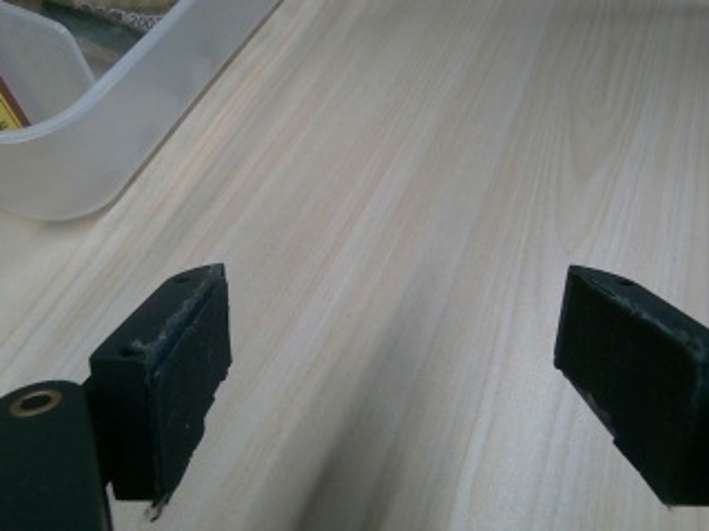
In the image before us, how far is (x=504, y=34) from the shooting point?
0.254 m

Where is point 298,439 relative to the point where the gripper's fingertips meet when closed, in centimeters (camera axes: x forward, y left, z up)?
(3.0, 2.6, -4.4)

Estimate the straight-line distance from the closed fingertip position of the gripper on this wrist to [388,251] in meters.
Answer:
0.067

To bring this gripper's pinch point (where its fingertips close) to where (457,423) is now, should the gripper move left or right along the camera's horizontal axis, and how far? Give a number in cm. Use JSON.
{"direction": "right", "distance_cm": 2.3}

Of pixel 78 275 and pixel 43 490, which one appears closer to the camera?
pixel 43 490

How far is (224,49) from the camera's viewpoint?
197mm

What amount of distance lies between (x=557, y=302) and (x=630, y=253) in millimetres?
43

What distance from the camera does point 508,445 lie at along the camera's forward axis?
0.150m

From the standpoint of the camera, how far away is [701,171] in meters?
0.221

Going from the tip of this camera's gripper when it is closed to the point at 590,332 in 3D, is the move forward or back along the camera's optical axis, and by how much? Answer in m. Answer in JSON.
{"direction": "back", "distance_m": 0.024}

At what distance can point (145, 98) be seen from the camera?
0.155m

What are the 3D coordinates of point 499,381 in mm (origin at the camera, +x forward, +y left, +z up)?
(160, -48, -39)

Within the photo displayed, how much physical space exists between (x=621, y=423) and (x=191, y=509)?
0.110 m

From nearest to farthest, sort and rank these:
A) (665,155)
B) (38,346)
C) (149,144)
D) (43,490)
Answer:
(43,490) → (38,346) → (149,144) → (665,155)

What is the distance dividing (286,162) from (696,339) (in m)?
0.154

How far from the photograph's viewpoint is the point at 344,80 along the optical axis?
221 millimetres

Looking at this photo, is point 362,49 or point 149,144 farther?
point 362,49

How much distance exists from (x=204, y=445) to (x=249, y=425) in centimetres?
1.3

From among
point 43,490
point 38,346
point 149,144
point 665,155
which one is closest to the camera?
point 43,490

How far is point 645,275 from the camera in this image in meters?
0.189

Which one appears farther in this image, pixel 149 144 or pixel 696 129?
pixel 696 129

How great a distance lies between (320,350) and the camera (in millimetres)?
157

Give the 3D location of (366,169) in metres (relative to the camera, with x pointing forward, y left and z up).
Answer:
(0.197, -0.005, 0.039)

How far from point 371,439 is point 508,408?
46mm

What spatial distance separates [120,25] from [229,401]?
183 mm

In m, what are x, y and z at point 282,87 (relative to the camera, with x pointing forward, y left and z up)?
(0.213, 0.032, 0.079)

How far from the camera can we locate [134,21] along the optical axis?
8.70 inches
